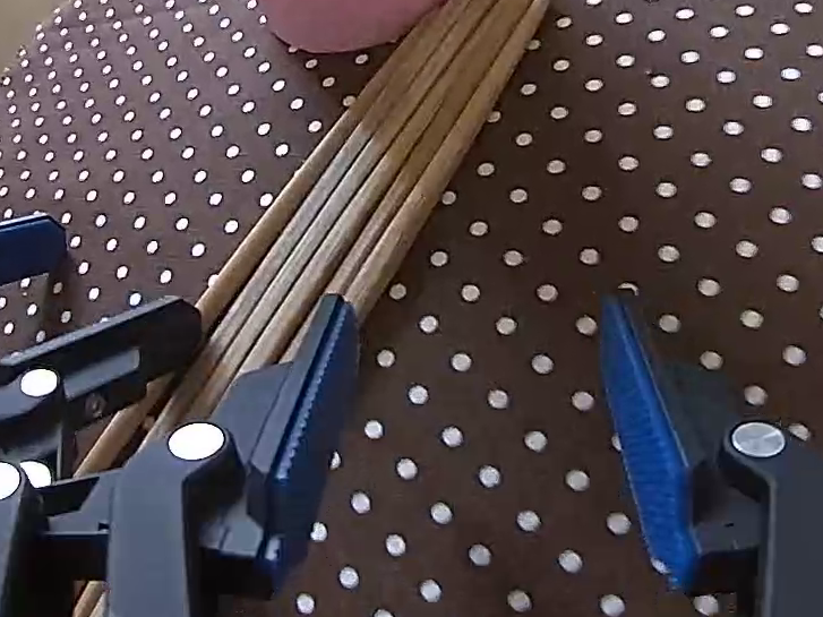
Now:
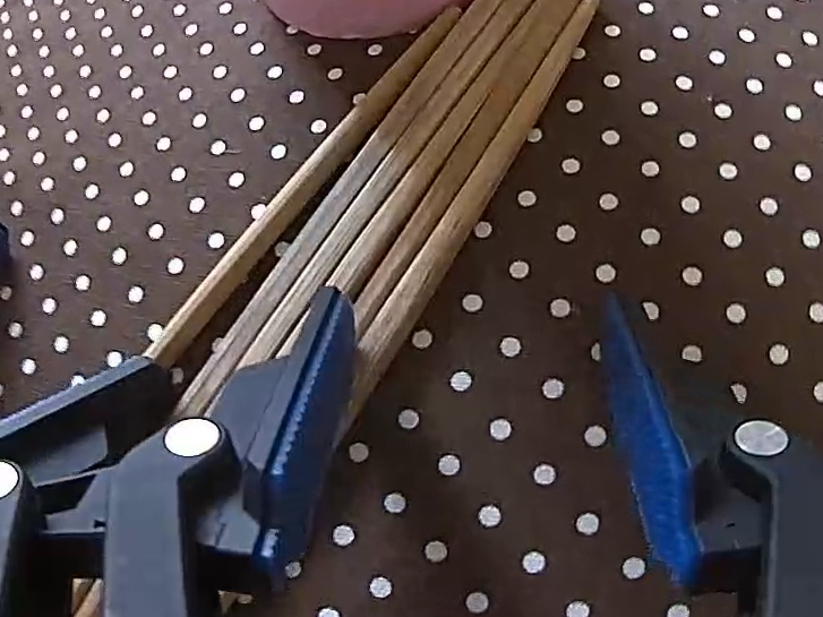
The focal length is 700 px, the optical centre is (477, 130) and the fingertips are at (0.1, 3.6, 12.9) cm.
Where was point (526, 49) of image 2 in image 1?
[485, 45]
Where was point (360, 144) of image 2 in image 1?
[345, 139]
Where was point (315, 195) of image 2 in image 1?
[311, 185]
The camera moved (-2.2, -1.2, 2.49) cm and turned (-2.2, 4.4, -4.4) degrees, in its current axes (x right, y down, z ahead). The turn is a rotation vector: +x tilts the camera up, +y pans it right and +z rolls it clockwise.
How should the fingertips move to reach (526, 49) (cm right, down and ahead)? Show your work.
Match in image 1: (485, 45)
Lens distortion: small
With the camera's turn undone = (485, 45) rotated by (2.2, -4.4, 4.4) degrees = (439, 16)
Disparity in x = 439 - 526 = -87 px
Pixels from centre = 439 - 477 = -38 px
Depth = (focal length * move right - pixels from centre * move ahead) / disparity = (700 * (-2.2) - (-38) * 2.49) / (-87) = (-1540 - (-94.62)) / (-87) = -1445.38 / (-87) = 16.6 cm
Right of the camera = (x - centre x) * depth / focal length = (526 - 477) * 16.6 / 700 = 1.2 cm
Down from the camera = (y - centre y) * depth / focal length = (49 - 130) * 16.6 / 700 = -1.9 cm
From the fingertips = (right, down, depth) - fingertips = (1.2, -1.9, 16.6) - (0.1, 3.6, 12.9) = (1.1, -5.5, 3.7) cm
Between the fingers? no
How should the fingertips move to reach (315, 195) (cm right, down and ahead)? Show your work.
Match in image 1: (311, 185)
Lens distortion: small
With the camera's turn undone = (311, 185) rotated by (2.2, -4.4, 4.4) degrees = (251, 144)
Disparity in x = 251 - 315 = -64 px
Pixels from centre = 251 - 477 = -226 px
Depth = (focal length * move right - pixels from centre * move ahead) / disparity = (700 * (-2.2) - (-226) * 2.49) / (-64) = (-1540 - (-562.74)) / (-64) = -977.26 / (-64) = 15.3 cm
Right of the camera = (x - centre x) * depth / focal length = (315 - 477) * 15.3 / 700 = -3.5 cm
Down from the camera = (y - centre y) * depth / focal length = (195 - 130) * 15.3 / 700 = 1.4 cm
From the fingertips = (right, down, depth) - fingertips = (-3.5, 1.4, 15.3) - (0.1, 3.6, 12.9) = (-3.6, -2.2, 2.4) cm
Between the fingers? no
